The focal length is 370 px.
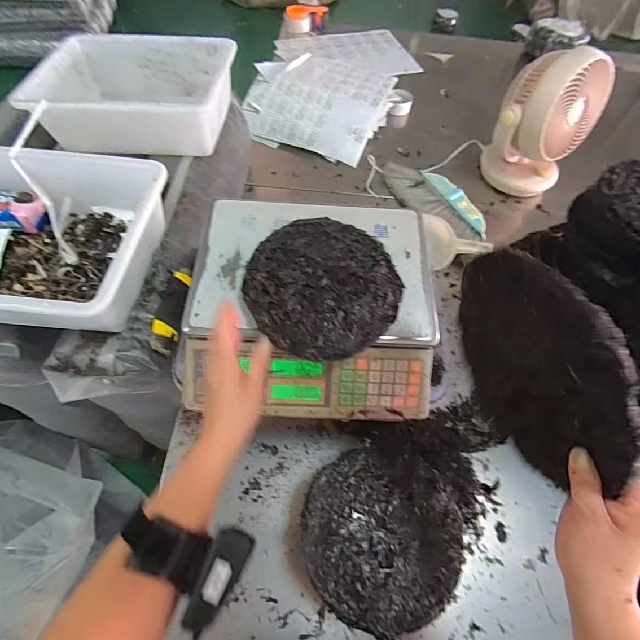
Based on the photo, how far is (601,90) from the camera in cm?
85.1

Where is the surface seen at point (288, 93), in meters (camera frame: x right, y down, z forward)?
(-0.094, -0.671, 1.081)

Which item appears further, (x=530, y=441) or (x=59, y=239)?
(x=59, y=239)

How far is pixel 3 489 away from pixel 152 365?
1.721ft

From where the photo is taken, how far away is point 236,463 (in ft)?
2.044

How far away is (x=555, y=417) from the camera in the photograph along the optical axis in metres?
0.283

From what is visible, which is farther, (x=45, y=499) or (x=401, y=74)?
(x=401, y=74)

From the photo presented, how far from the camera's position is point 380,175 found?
1.020 meters

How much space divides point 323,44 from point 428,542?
1.621 m

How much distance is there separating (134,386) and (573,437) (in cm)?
53.5

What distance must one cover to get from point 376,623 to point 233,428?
0.311m

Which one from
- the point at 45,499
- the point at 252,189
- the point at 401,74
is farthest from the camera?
the point at 401,74

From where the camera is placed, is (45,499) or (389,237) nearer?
(389,237)

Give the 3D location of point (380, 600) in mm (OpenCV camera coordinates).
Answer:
(72, 331, 431)

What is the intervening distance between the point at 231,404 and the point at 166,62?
2.856ft

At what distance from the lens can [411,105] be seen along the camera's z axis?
1.181 meters

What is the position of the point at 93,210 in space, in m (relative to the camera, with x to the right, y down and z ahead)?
(-0.403, -0.195, 0.649)

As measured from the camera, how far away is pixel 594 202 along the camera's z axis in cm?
59.3

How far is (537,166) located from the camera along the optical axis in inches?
38.18

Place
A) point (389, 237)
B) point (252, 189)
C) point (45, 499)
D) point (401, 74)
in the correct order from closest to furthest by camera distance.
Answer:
point (389, 237) → point (45, 499) → point (252, 189) → point (401, 74)

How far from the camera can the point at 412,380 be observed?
489 mm

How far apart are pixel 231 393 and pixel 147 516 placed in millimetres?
113

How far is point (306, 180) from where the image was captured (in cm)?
101.1
